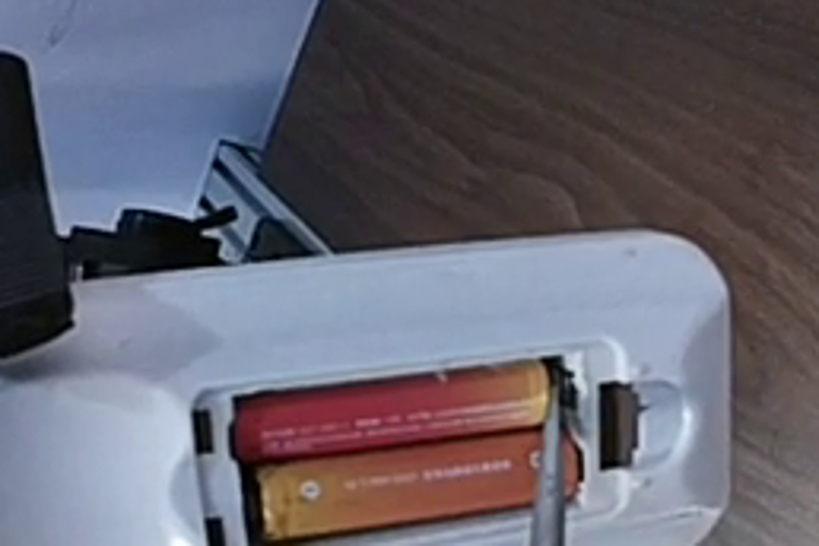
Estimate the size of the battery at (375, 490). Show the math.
Real size ≈ 3.6 cm
Edge pixels: (255, 506), (535, 469)
Size in pixels = √((535 - 255)² + (506 - 469)²) = 282 px
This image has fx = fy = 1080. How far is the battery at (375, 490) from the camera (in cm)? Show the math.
Distance from the camera = focal length × real size / size in pixels = 1080 × 3.6 / 282 = 13.8 cm
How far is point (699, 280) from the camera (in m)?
0.148
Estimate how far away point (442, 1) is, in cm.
54.1
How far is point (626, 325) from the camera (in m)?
0.144
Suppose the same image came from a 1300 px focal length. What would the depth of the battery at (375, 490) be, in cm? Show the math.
Distance from the camera = focal length × real size / size in pixels = 1300 × 3.6 / 282 = 16.6 cm
